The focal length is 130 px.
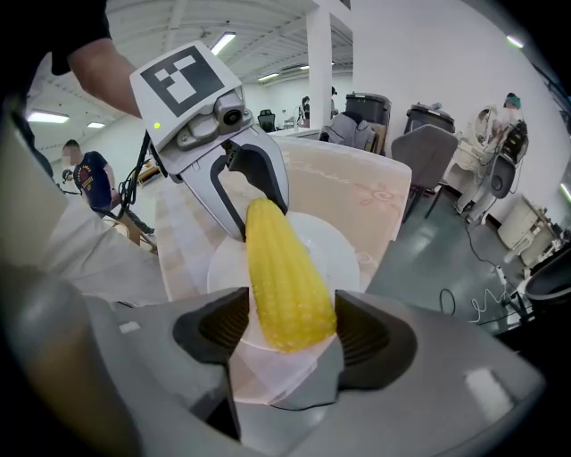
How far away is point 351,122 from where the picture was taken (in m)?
1.09

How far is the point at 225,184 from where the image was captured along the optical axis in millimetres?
298

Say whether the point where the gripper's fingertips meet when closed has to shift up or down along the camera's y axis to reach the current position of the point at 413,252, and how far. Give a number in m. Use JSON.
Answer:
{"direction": "down", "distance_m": 0.169}

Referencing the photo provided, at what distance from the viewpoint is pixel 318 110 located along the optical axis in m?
1.54

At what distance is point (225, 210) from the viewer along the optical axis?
11.4 cm

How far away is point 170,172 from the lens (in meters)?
0.08

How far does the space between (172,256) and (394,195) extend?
0.38 m

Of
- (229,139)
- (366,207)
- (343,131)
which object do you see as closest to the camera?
(229,139)

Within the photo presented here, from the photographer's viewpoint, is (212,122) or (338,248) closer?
(212,122)

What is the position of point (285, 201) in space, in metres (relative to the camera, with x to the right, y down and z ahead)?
(-0.005, -0.026, 0.149)

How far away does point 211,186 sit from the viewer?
0.10m

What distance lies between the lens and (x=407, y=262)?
2.552 feet

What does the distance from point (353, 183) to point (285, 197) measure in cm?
17.9

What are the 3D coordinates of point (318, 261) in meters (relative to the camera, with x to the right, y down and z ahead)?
(0.029, 0.038, 0.131)

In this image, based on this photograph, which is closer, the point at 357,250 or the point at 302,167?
the point at 357,250

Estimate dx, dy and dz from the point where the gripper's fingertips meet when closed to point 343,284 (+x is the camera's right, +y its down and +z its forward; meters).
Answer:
(0.057, 0.002, 0.006)

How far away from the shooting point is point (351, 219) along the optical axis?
0.592 ft

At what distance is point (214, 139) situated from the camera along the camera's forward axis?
9.4cm

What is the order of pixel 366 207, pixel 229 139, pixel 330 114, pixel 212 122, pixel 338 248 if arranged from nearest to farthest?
1. pixel 212 122
2. pixel 229 139
3. pixel 338 248
4. pixel 366 207
5. pixel 330 114

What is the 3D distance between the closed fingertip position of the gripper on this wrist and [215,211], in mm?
87

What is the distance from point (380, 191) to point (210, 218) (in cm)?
31.6

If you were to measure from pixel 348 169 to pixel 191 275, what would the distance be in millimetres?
370

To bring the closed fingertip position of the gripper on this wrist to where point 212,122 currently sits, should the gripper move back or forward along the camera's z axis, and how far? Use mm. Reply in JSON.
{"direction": "back", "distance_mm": 22}

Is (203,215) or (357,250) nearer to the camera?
(357,250)

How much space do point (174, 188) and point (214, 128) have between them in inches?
14.16

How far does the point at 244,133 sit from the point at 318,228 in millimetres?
129

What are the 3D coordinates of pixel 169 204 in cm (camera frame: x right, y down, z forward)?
(-28.1, -4.5, 25.3)
